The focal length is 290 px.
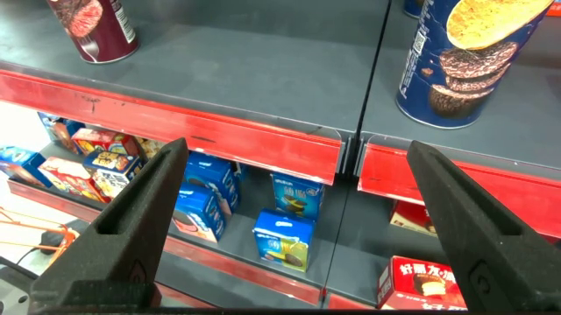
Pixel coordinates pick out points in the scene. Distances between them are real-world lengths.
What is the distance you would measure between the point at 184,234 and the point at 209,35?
0.413 metres

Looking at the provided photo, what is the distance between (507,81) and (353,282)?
0.408 m

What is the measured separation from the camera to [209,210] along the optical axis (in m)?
0.530

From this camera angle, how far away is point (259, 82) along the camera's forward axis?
0.935ft

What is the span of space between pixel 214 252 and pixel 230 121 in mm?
399

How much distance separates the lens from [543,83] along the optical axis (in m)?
0.252

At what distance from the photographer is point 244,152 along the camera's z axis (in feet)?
0.886

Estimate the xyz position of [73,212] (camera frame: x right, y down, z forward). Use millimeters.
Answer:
(-522, 140, 719)

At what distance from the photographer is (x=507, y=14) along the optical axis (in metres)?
0.156

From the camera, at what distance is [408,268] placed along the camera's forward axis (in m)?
0.441

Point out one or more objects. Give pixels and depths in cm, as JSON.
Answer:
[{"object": "blue can", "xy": [464, 60], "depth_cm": 18.3}]

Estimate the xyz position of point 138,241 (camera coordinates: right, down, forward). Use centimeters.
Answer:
(-3.8, 2.3, 7.6)

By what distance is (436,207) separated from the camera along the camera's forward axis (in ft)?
0.328

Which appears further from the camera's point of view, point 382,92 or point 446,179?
point 382,92

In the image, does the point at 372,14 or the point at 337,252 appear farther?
the point at 337,252

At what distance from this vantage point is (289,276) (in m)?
0.538

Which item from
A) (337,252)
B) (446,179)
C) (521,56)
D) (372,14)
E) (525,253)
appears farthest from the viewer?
(337,252)

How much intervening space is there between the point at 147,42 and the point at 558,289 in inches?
16.04
